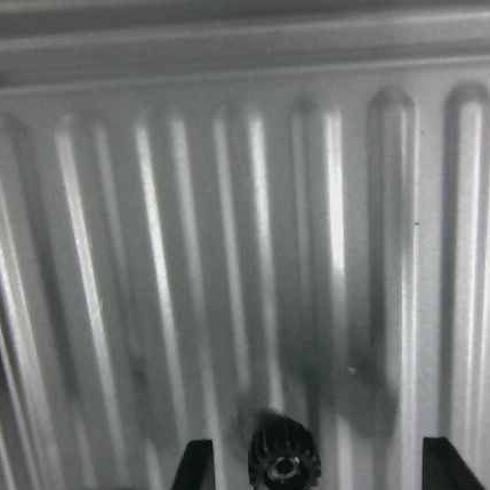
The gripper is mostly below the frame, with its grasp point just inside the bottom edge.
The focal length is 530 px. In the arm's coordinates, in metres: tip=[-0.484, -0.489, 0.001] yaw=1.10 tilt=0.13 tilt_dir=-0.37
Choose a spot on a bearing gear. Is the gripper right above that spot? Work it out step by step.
Bearing gear: pixel (284, 464)
Spot straight below the gripper: (317, 469)
Gap right in the image ~ -0.010 m
Gap up in the image ~ 0.003 m
Image right, in the arm's axes = (cos(yaw), sin(yaw)) = (cos(1.10), sin(1.10)) = (0.454, 0.891)
Image up, in the arm's axes = (-sin(yaw), cos(yaw)) = (-0.891, 0.454)
Move = gap right * image right + gap up * image up = -0.010 * (0.454, 0.891) + 0.003 * (-0.891, 0.454) = (-0.007, -0.008) m
Goal = tip + move = (-0.484, -0.489) + (-0.007, -0.008) = (-0.491, -0.497) m
Distance to move = sqrt((-0.007)**2 + (-0.008)**2) = 0.011 m
Lined up (within 0.02 m)? 0.011 < 0.02, so yes
